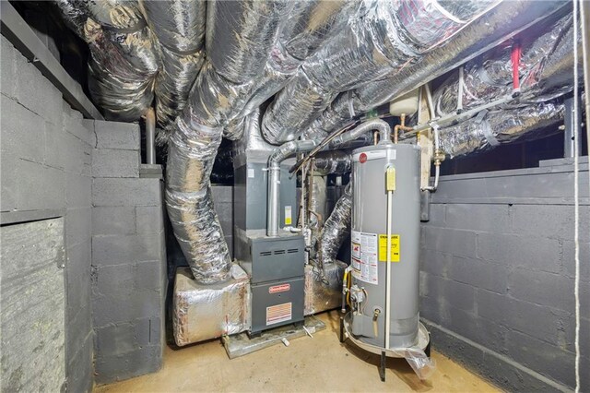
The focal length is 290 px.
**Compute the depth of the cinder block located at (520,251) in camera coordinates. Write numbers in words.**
one thousand one hundred thirty-eight millimetres

